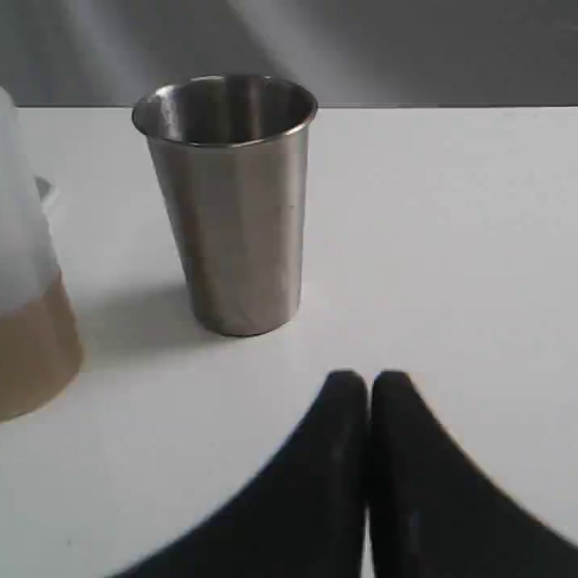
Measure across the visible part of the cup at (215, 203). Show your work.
Actual span ~ 13.9 cm
Edge pixels: (204, 326), (228, 75)
Span in the image = sqrt((228 - 204)**2 + (326 - 75)**2) = 252 px
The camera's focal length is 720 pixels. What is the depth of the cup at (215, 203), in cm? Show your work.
Depth = focal length * actual span / span in the image = 720 * 13.9 / 252 = 39.7 cm
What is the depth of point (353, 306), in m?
0.43
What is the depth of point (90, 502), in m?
0.31
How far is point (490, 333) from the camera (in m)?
0.41
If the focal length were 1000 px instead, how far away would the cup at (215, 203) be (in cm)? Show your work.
Depth = focal length * actual span / span in the image = 1000 * 13.9 / 252 = 55.2 cm
